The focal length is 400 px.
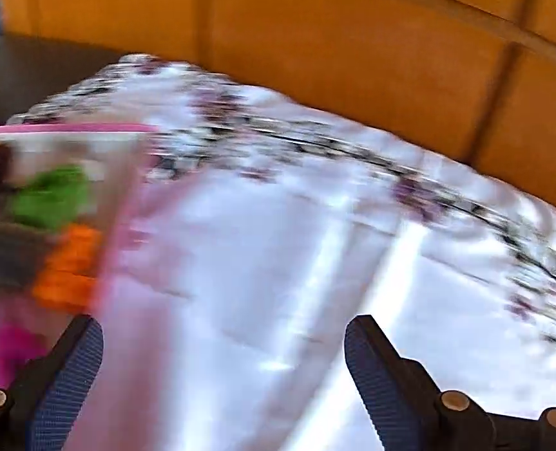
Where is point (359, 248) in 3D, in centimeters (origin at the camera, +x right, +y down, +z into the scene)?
(6.4, 1.8, 30.9)

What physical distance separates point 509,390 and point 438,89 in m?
0.331

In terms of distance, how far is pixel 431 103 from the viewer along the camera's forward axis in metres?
0.437

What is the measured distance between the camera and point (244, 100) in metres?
0.446

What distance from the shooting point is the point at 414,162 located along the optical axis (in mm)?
398

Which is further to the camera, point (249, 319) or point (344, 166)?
point (344, 166)

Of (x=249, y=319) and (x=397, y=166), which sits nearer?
(x=249, y=319)

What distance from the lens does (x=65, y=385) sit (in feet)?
0.259

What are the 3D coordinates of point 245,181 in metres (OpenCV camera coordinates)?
(-0.028, -0.038, 0.341)

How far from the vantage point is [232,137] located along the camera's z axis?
38.6cm

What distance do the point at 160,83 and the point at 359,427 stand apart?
42.7 cm

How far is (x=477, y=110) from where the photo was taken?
415mm

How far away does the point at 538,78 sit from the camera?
1.160 feet

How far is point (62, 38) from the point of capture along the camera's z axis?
1.955ft

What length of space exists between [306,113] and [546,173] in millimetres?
316

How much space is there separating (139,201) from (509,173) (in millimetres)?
434

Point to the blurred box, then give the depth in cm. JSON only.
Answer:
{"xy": [122, 226], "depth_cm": 25.7}
